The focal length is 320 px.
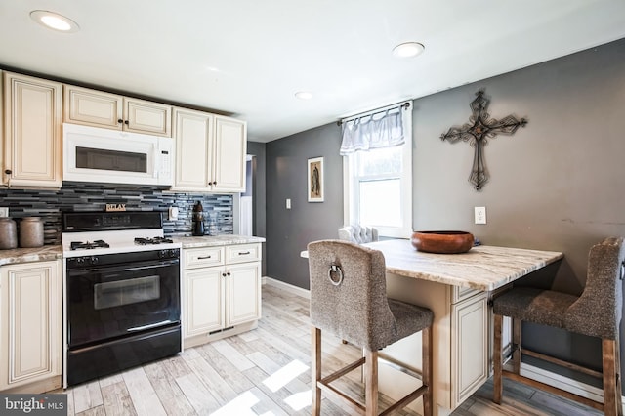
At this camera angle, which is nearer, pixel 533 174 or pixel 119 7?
pixel 119 7

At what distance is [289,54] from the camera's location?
6.68 ft

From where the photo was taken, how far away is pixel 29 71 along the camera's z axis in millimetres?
2283

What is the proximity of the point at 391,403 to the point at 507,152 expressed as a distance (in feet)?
6.13

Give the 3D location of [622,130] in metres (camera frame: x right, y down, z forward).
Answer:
(1.81, -0.45, 1.87)

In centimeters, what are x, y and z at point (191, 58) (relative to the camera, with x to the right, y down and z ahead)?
(-79, -98, 208)

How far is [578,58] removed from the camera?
202 centimetres

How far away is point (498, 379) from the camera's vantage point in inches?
75.5

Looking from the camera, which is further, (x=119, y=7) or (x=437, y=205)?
(x=437, y=205)

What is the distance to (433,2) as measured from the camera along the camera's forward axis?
152cm

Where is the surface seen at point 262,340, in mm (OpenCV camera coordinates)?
(-449, 1183, 2857)

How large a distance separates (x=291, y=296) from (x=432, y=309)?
275cm

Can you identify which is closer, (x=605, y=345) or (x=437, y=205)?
(x=605, y=345)

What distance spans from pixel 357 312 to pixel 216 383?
1344mm

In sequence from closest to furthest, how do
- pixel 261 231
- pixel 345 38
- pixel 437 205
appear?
pixel 345 38 < pixel 437 205 < pixel 261 231

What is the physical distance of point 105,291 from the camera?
2.23 metres

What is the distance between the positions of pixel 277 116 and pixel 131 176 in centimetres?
156

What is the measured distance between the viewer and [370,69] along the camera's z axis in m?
2.27

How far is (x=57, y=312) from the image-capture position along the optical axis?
2.08 meters

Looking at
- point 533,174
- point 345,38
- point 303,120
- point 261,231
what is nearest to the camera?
point 345,38

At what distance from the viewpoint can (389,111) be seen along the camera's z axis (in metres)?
3.02

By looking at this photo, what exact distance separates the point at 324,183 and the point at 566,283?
242 cm

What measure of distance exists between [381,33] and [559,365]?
239 centimetres
